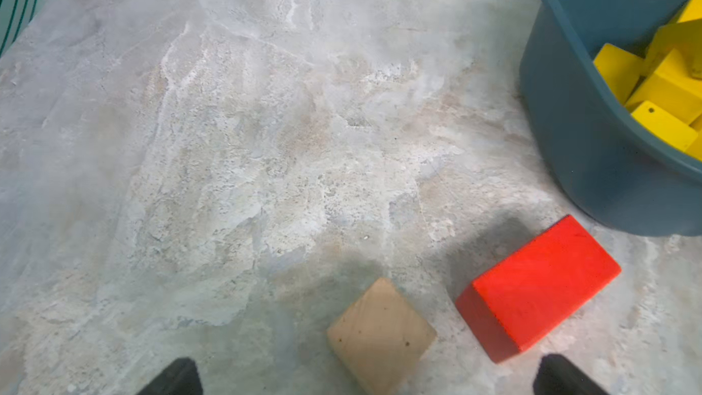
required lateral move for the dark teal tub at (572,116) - right
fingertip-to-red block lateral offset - right: 6.4 cm
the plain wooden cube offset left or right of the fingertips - right: 0.4 cm
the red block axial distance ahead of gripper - 3.5 cm
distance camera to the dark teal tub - 16.1 cm
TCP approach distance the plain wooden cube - 1.9 cm
